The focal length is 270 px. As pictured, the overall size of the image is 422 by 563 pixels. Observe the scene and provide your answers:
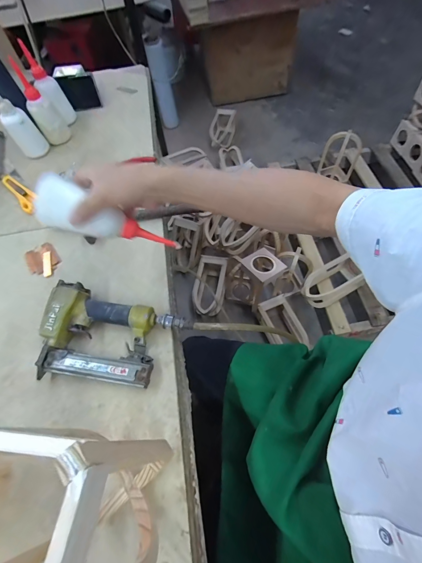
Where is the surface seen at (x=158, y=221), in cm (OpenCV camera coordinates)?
(-10.6, -12.1, 55.4)

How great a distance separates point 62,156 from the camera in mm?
681

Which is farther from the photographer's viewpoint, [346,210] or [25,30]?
[25,30]

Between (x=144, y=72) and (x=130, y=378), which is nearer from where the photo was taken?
(x=130, y=378)

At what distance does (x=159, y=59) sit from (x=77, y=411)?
1.941m

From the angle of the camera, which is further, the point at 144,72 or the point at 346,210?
the point at 144,72

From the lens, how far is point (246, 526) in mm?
484

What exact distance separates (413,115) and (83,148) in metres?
1.504

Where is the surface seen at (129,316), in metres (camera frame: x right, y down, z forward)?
(-0.129, 0.057, 0.426)

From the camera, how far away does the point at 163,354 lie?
425 mm

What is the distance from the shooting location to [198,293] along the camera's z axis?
3.710ft

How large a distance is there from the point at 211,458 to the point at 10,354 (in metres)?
0.643

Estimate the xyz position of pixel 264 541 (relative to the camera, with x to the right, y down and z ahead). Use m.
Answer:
(0.098, 0.474, 0.462)

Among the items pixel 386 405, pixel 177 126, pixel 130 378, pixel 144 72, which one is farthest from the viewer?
pixel 177 126

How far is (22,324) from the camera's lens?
47.1cm

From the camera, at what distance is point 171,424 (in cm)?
37.8

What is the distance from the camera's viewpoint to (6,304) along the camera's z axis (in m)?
0.493

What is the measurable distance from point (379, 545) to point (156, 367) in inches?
12.67

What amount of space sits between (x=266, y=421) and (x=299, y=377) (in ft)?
0.308

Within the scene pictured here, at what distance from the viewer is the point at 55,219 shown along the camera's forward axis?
0.343 meters

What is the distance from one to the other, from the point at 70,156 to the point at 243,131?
4.644ft

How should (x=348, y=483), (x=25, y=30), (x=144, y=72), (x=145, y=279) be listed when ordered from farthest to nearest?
(x=25, y=30), (x=144, y=72), (x=145, y=279), (x=348, y=483)

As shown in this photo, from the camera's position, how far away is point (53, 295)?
0.440m
